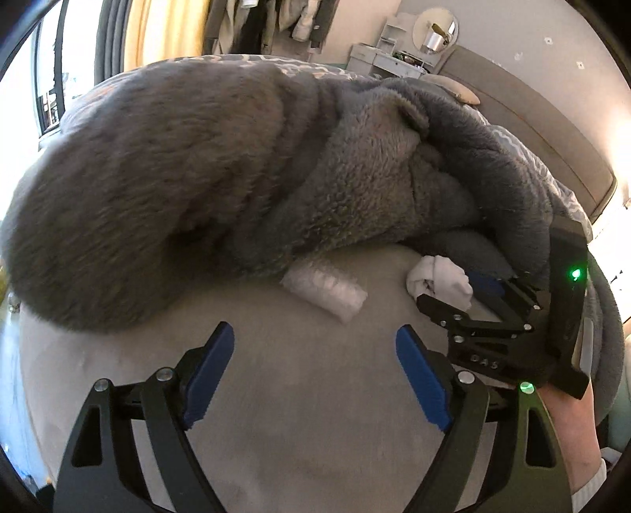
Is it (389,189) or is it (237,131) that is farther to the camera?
(389,189)

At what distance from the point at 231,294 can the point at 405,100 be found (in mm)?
221

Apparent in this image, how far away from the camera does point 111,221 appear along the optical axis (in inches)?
2.49

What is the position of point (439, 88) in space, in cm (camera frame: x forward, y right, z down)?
(98.7, 72.3, -99.2)

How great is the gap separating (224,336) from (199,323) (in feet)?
0.207

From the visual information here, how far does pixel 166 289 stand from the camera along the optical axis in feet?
0.342

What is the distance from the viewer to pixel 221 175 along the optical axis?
9.1 centimetres

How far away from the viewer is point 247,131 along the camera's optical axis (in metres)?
0.095

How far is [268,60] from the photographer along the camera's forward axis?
0.610 meters

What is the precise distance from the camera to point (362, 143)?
0.417ft

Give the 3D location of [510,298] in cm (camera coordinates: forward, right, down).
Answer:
(17.1, 18.5, 3.5)

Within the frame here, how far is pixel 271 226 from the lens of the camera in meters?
0.120

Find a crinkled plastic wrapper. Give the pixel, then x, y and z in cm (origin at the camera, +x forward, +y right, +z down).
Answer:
(327,288), at (17.8, 1.1, 2.0)

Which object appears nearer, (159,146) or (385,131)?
(159,146)

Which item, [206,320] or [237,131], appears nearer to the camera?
[237,131]

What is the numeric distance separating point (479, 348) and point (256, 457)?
6.01 inches

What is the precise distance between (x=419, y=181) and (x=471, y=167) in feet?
0.282

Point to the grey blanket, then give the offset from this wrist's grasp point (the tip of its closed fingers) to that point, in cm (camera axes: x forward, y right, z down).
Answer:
[197, 177], offset (-4.8, -4.5, -6.7)

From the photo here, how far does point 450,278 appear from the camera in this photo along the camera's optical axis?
0.196 m
